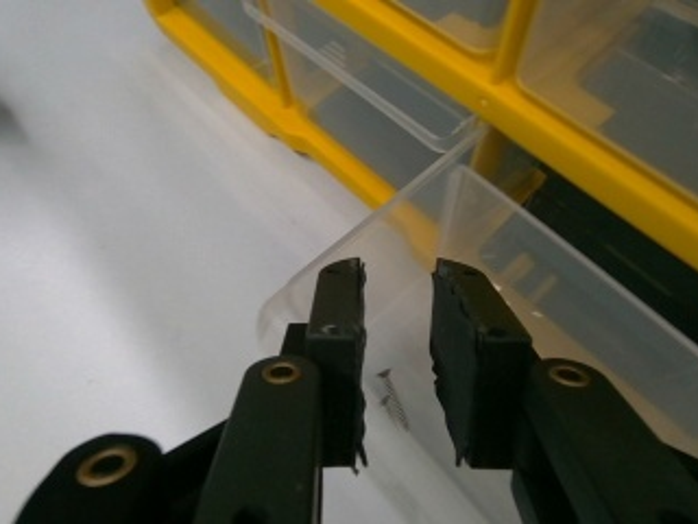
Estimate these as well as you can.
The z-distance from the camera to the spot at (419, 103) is 0.158m.
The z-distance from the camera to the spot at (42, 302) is 0.244m.
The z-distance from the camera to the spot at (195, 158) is 0.281m.
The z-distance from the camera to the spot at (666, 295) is 0.213m.
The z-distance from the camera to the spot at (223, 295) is 0.241m.
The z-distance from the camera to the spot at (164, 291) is 0.244m.
